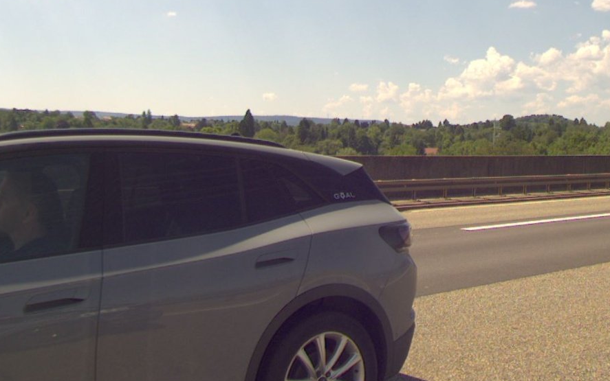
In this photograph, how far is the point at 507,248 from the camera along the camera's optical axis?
10817 millimetres

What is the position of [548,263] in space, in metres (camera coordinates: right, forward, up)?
(3.35, 9.17, -0.97)

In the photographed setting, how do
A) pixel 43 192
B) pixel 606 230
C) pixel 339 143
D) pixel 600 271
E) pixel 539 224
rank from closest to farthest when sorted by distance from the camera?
1. pixel 43 192
2. pixel 339 143
3. pixel 600 271
4. pixel 606 230
5. pixel 539 224

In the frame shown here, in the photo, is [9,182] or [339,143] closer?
[9,182]

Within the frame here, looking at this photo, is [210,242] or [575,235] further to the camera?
[575,235]

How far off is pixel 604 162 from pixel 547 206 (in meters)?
10.1

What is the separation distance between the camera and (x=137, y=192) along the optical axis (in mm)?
3431

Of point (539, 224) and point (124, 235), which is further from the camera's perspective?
point (539, 224)

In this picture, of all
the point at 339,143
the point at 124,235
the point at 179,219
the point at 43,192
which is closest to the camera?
the point at 43,192

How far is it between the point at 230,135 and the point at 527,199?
1951 cm

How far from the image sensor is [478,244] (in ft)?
36.8

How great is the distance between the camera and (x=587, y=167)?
26348mm

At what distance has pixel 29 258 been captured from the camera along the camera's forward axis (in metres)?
4.21

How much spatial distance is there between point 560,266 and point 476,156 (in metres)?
13.8

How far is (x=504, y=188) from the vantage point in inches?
922

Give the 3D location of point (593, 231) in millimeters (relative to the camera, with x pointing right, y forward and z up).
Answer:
(5632, 12882, -768)

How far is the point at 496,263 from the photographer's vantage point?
9.29 metres

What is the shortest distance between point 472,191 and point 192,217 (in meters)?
20.2

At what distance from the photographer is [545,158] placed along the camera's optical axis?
81.1ft

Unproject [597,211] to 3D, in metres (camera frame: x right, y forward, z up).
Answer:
(7.50, 16.93, -0.54)

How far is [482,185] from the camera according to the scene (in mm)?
20981

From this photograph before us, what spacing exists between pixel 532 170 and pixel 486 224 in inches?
431

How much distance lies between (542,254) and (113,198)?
26.5 feet
